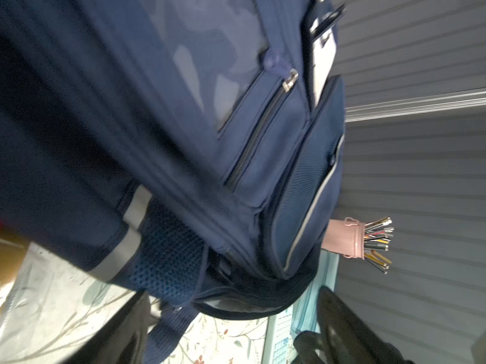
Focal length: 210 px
- Cam-frame fingertip up/down to face the zip puller at [290, 83]: up
- the zip puller at [290, 83] left or right of hand: right
- forward fingertip travel left to the zip puller at [290, 83]: 0.11m
